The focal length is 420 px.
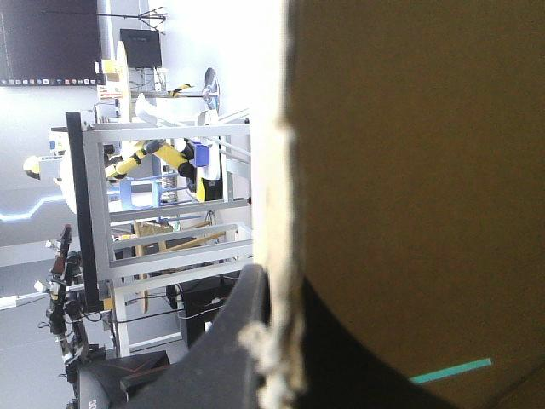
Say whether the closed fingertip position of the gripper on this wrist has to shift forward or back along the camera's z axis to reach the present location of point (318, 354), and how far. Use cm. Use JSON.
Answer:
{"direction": "back", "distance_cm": 4.7}

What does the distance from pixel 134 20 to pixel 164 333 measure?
391.8 centimetres

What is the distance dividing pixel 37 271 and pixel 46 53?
92.34 inches

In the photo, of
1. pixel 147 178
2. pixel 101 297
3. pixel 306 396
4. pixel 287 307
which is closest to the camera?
pixel 306 396

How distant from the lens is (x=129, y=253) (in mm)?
2861

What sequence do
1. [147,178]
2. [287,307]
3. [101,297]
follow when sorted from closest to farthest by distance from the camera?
[287,307]
[101,297]
[147,178]

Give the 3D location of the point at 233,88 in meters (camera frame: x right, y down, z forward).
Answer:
(-0.274, -0.737, 3.257)

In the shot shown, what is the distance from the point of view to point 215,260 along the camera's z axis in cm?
207.3

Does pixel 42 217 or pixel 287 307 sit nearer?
pixel 287 307

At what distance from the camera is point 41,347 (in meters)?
3.105

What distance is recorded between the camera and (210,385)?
0.210ft

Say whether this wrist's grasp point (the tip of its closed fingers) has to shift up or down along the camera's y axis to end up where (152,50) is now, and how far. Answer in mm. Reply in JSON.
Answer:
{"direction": "up", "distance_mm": 1579}

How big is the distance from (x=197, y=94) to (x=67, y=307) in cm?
243.8

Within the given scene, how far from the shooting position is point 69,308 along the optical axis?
1.844 metres

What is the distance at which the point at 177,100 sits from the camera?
3.860 meters

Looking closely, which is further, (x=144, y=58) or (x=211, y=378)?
(x=144, y=58)

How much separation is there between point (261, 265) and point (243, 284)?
0.040 feet

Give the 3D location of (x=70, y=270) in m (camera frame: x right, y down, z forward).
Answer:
(-0.941, 0.413, 2.010)

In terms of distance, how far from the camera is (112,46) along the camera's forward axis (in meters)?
4.920

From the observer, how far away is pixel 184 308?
2250 millimetres

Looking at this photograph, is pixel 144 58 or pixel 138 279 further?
pixel 144 58

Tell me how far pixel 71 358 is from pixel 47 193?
324.6cm

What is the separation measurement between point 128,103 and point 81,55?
6.221 ft

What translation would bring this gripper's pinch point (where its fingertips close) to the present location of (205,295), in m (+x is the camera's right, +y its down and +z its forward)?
(-0.347, 0.577, 2.173)

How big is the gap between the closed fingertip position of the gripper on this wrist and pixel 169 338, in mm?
2562

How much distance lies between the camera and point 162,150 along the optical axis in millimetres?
3522

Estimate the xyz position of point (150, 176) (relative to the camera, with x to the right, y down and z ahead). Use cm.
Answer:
(-127.1, -7.0, 450.8)
